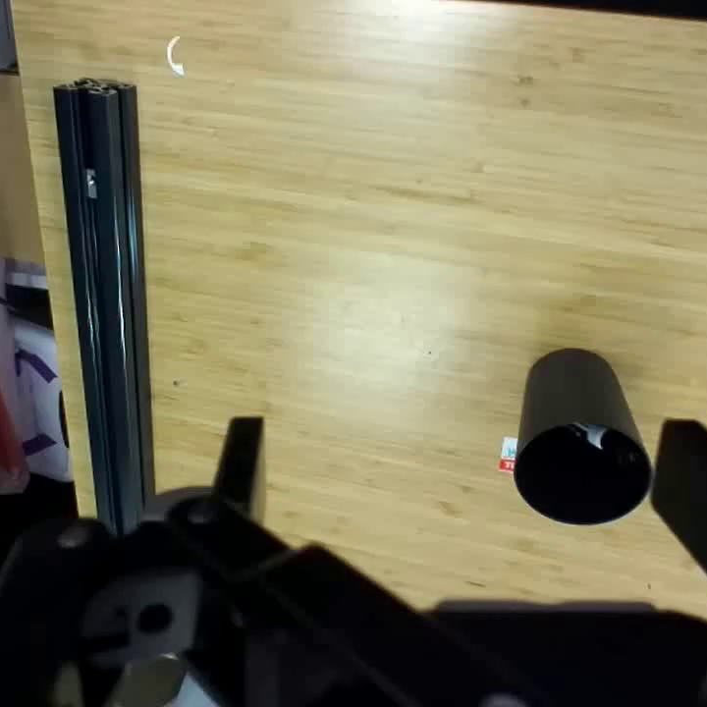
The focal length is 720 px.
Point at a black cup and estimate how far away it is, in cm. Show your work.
Location: (584, 467)
Edge pixels: (539, 359), (601, 522)
Apparent size = √((601 − 539)² + (522 − 359)²) = 174 px
Real size ≈ 13.3 cm
Distance = focal length × real size / apparent size = 720 × 13.3 / 174 = 55.0 cm
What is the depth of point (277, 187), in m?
0.567
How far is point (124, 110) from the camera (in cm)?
55.2
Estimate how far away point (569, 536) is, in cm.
67.2
